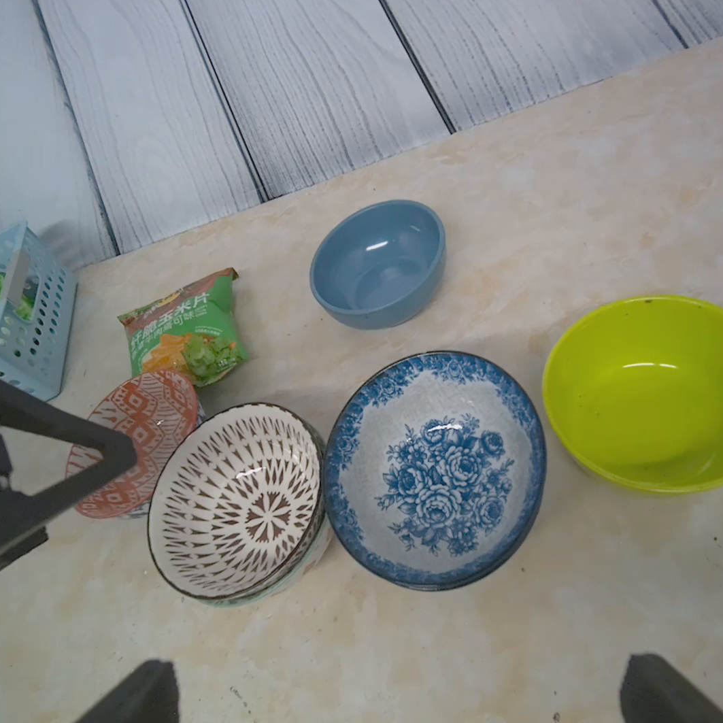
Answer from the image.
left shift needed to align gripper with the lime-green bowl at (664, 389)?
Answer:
no
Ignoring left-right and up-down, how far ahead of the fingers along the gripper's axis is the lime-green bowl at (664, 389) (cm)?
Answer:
18.6 centimetres
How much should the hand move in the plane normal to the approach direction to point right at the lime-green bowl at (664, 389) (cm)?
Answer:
right 16.1 centimetres / down 2.9 centimetres
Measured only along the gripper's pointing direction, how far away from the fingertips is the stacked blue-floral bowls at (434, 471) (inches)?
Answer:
6.4 inches
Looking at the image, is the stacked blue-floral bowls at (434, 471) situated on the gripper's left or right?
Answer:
right
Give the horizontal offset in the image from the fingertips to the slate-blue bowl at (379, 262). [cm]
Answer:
left 1.5 centimetres
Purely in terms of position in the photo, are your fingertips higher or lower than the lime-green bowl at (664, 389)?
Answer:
lower
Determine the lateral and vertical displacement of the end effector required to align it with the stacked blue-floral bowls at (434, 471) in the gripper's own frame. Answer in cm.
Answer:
right 2.3 centimetres / down 7.0 centimetres
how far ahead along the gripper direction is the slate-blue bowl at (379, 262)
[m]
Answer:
0.350 metres
